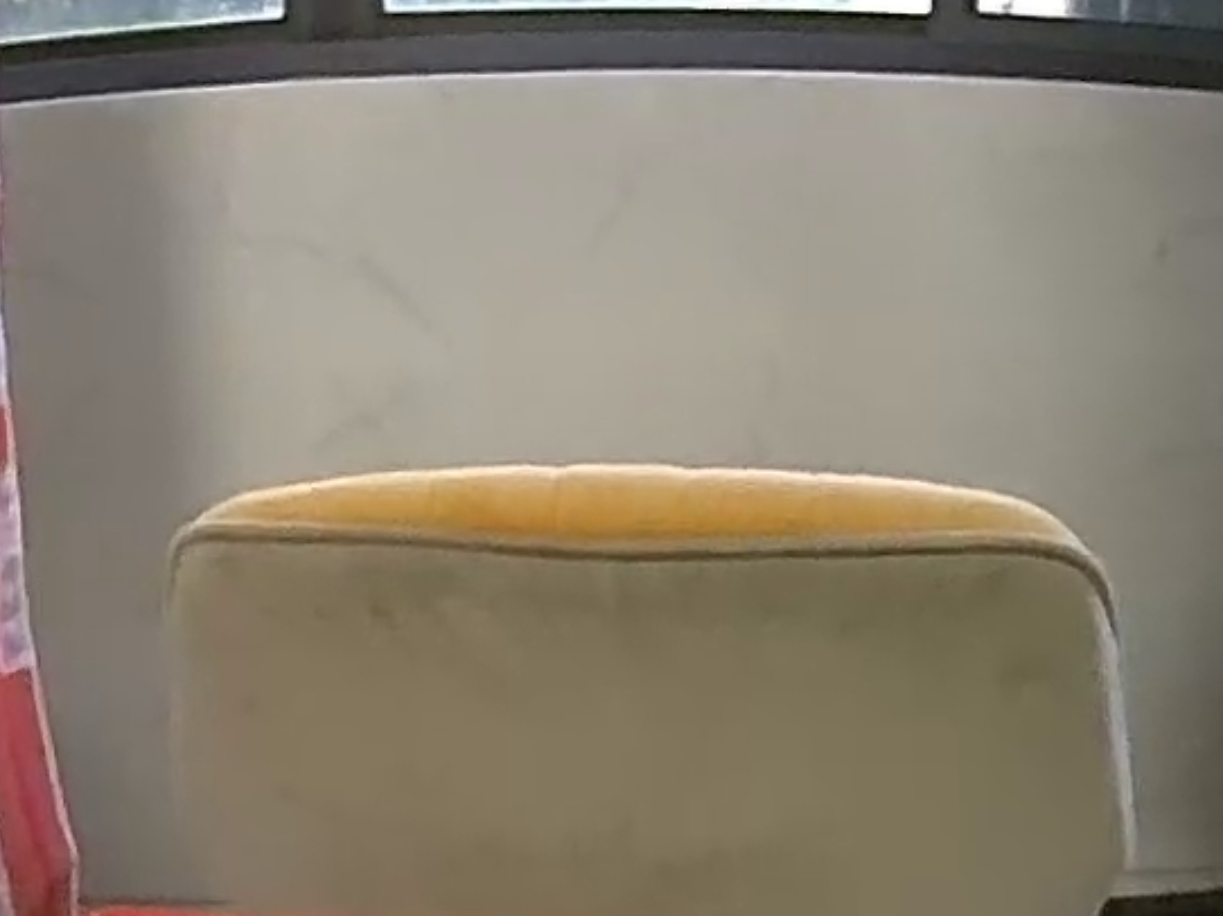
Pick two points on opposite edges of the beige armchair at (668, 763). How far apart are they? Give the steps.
Real size: about 46.0 cm
Edge pixels: (172, 743), (1131, 782)
Apparent size = sqrt((1131 - 172)^2 + (782 - 743)^2) = 960 px
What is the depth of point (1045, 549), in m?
0.68
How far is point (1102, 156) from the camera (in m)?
1.87
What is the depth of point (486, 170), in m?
1.82
